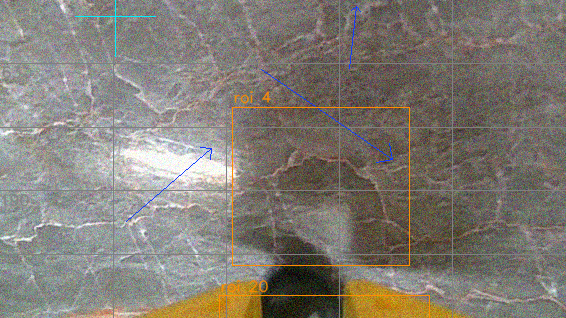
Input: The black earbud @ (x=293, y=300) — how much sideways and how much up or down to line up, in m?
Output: Left 0.002 m, down 0.007 m
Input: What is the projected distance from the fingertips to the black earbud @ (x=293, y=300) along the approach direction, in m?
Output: 0.006 m
